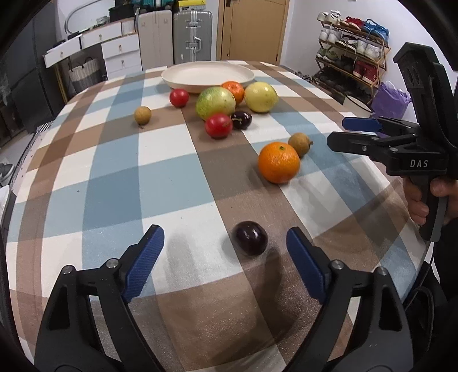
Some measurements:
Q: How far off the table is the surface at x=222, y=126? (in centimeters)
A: 2.1 cm
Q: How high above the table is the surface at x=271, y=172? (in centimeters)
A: 2.0 cm
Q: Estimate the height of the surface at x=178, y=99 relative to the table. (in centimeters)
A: 1.7 cm
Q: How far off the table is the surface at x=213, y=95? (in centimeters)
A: 4.3 cm
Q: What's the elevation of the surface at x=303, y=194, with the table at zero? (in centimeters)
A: 0.0 cm
